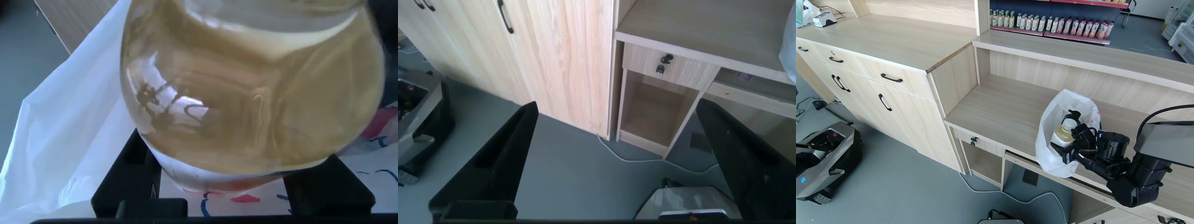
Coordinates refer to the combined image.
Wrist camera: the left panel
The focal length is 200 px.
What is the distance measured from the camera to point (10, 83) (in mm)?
1007

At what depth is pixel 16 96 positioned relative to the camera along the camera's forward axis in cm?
97.8

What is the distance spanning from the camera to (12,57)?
1077 mm

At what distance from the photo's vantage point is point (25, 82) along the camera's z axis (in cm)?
101.2
